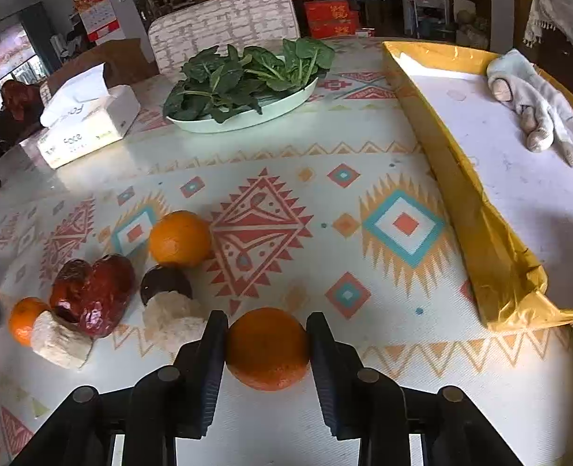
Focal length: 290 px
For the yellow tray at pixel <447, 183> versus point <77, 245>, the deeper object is point <77, 245>.
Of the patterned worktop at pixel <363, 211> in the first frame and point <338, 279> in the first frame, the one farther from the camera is the patterned worktop at pixel <363, 211> in the first frame.
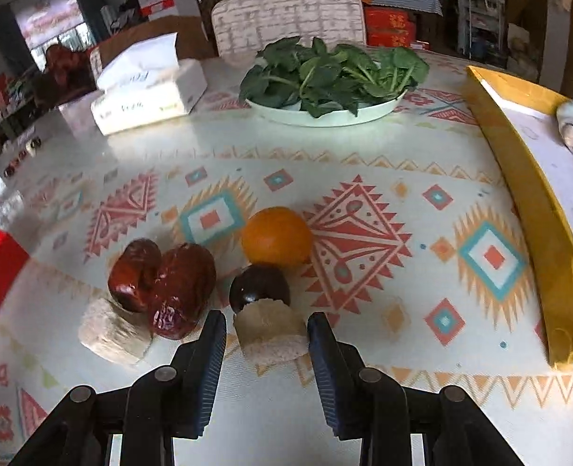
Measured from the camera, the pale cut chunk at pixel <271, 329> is 10.6 cm away.
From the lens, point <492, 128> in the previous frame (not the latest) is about 20.2 cm away.
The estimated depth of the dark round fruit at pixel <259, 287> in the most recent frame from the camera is 12.5 cm.
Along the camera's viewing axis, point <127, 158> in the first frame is 27.3 cm out.
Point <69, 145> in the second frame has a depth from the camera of 36.1 cm.
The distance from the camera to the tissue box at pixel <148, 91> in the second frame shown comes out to 28.1 cm.
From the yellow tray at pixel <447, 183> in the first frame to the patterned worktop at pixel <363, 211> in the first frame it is 5.5 cm.
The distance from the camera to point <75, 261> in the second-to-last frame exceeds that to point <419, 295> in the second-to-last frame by 2.7 cm.
